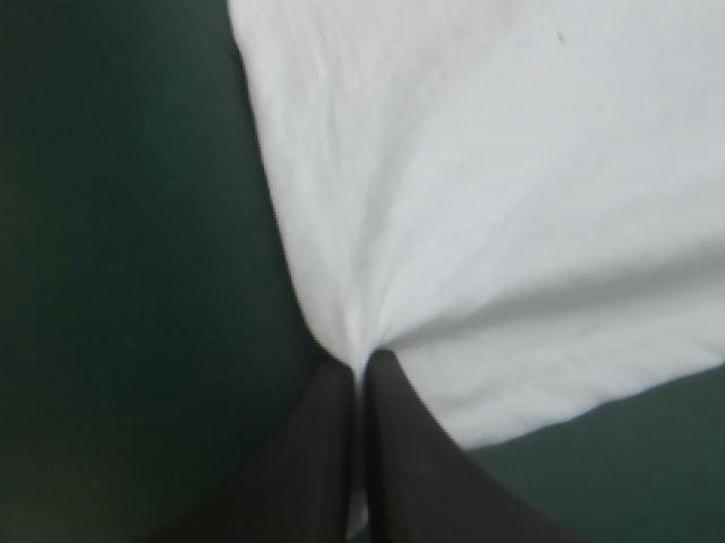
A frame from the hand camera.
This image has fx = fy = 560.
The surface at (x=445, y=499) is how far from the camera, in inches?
2.6 in

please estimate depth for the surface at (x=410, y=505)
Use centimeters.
6.6 cm

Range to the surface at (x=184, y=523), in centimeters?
6.1 cm

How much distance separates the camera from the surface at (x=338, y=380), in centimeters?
10.1 cm

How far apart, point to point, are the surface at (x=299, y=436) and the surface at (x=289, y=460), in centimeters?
0.7 cm

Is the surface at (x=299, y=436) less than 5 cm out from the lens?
No

